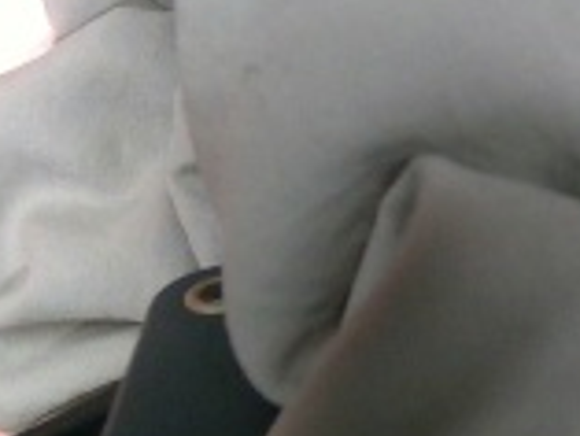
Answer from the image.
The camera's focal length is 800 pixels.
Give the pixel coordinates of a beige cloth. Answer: 507,16
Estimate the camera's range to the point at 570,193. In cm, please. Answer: 6.9 cm.
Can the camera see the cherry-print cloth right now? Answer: No.
